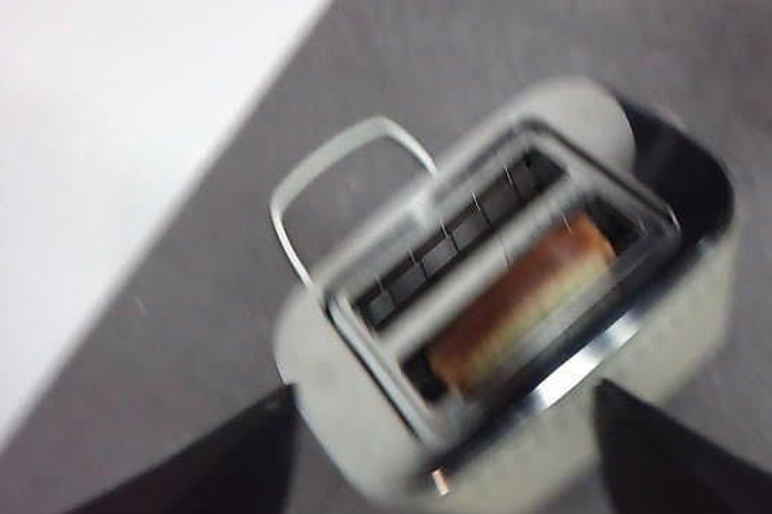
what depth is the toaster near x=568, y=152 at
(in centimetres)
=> approx. 35.5 cm
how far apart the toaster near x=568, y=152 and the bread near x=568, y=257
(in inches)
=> approx. 2.6 in
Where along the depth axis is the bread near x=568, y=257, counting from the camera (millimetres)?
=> approx. 326 mm
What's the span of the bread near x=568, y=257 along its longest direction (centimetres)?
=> approx. 11.0 cm
